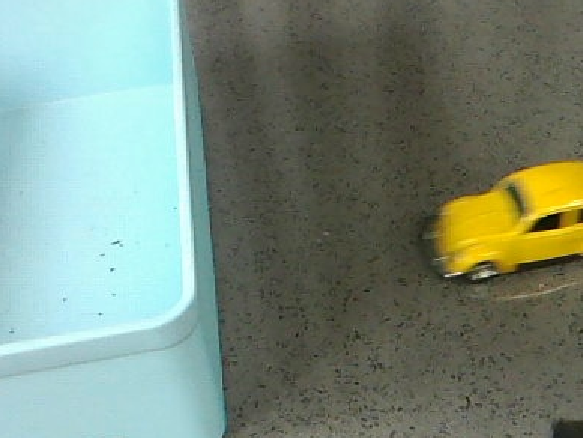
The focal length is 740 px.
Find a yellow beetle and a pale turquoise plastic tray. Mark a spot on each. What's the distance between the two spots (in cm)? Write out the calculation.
Yellow beetle: at (562, 209), depth ≈ 35.1 cm
Pale turquoise plastic tray: at (48, 309), depth ≈ 38.6 cm
Gap in the image plane ≈ 26.3 cm
Depth gap = 38.6 - 35.1 = 3.5 cm
Total distance = sqrt(gap in the image plane^2 + depth gap^2) = sqrt(26.3^2 + 3.5^2) = 26.5 cm
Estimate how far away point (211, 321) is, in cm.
30.4
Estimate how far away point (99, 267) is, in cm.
40.4
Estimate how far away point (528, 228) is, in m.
0.358
